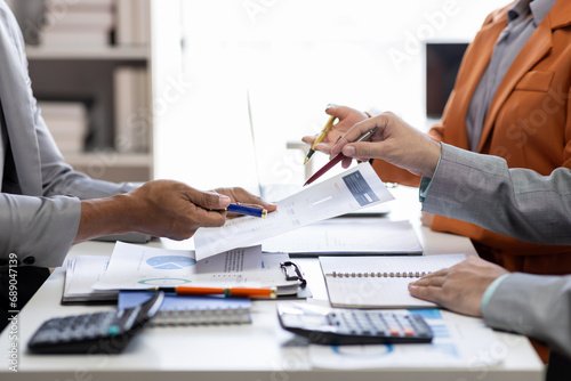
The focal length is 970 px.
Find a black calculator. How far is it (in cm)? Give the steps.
Pixel: (354, 325)
Opposite edges: (279, 318), (431, 331)
Apparent span = sqrt((431 - 279)**2 + (331 - 318)**2) = 153 px
True span ~ 17.4 cm
Distance = focal length * true span / apparent span = 970 * 17.4 / 153 = 110.3 cm
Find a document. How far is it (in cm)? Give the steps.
Pixel: (297, 210)
Opposite edges: (196, 249), (379, 180)
Apparent span = sqrt((379 - 196)**2 + (249 - 180)**2) = 196 px
True span ~ 27.4 cm
Distance = focal length * true span / apparent span = 970 * 27.4 / 196 = 135.6 cm
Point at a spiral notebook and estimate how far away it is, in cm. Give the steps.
Pixel: (379, 280)
Opposite edges: (326, 284), (465, 258)
Apparent span = sqrt((465 - 326)**2 + (284 - 258)**2) = 141 px
True span ~ 18.9 cm
Distance = focal length * true span / apparent span = 970 * 18.9 / 141 = 130.0 cm
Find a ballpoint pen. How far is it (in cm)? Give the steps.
Pixel: (222, 291)
Opposite edges: (149, 289), (276, 293)
Apparent span = sqrt((276 - 149)**2 + (293 - 289)**2) = 127 px
True span ~ 15.9 cm
Distance = focal length * true span / apparent span = 970 * 15.9 / 127 = 121.4 cm
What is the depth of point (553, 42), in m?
1.55
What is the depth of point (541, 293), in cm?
112.1
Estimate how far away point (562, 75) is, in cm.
151.3
